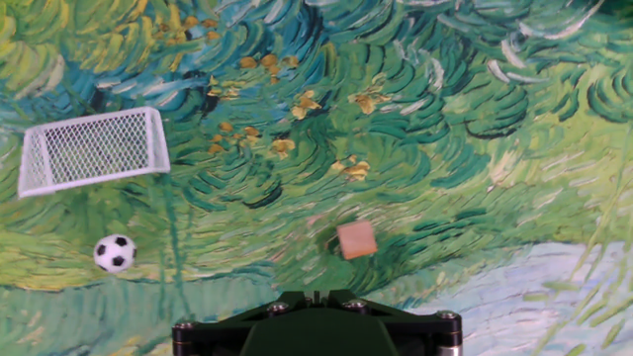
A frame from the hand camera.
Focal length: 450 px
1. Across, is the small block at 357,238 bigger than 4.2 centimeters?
No
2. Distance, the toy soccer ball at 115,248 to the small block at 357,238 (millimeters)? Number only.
219
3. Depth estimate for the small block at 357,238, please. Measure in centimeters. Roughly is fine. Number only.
42
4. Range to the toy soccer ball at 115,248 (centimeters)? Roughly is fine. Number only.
40
